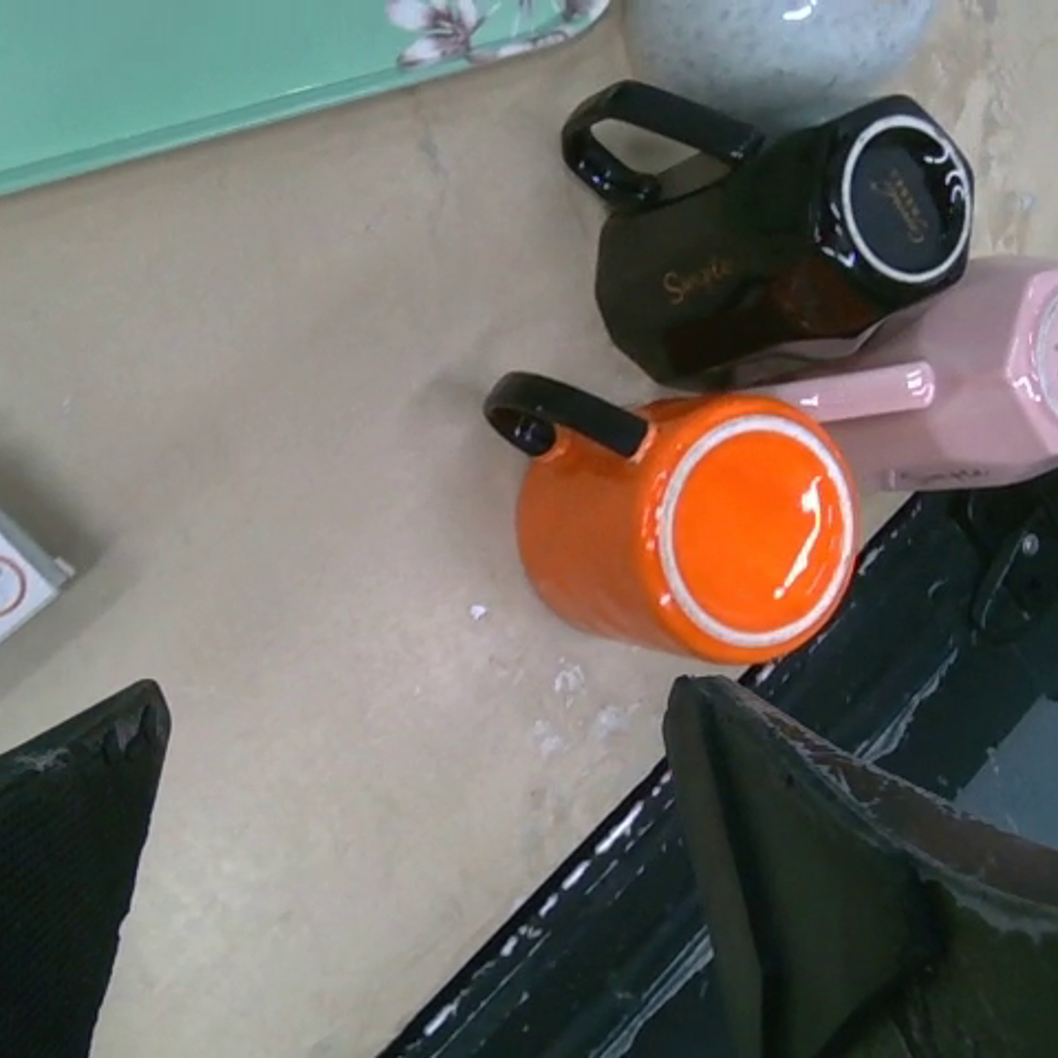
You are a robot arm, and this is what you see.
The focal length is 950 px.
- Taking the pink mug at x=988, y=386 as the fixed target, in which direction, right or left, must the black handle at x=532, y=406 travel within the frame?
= right
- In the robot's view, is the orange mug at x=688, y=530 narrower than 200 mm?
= yes
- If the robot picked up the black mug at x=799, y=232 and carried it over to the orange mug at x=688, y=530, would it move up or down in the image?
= down
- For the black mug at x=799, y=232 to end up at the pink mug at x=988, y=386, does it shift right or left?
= right
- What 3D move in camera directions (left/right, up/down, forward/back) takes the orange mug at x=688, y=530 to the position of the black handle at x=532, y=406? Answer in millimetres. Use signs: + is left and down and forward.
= (45, -38, 19)
